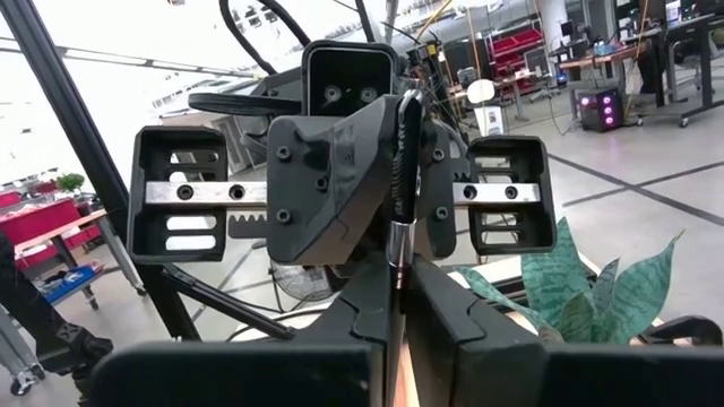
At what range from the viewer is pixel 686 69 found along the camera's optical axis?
4.468m

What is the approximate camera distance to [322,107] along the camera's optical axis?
0.189m

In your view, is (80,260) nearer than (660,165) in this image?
No

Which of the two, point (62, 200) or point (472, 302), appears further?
point (62, 200)

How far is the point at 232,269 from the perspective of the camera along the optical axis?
371.5 cm

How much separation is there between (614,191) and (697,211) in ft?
2.233

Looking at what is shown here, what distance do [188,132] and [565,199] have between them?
137.26 inches

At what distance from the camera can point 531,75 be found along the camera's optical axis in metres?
5.354

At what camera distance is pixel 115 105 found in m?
3.704

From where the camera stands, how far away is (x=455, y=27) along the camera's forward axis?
524.9 centimetres

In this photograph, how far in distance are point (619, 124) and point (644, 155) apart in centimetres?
127.3

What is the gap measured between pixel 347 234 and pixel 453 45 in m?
5.856

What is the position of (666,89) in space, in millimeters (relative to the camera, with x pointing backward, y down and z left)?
(-4365, -1395, -3651)

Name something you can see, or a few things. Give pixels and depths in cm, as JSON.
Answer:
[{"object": "thin dark-handled brush", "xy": [398, 170], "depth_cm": 9.1}, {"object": "metal ferrule", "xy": [401, 242], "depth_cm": 9.3}]

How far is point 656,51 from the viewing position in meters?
4.146

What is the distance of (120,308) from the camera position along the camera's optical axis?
3543mm

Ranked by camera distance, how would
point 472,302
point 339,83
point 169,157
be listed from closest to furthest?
point 472,302 < point 169,157 < point 339,83

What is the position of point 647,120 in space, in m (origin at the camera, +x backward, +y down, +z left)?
(-4.385, -1.034, -3.438)
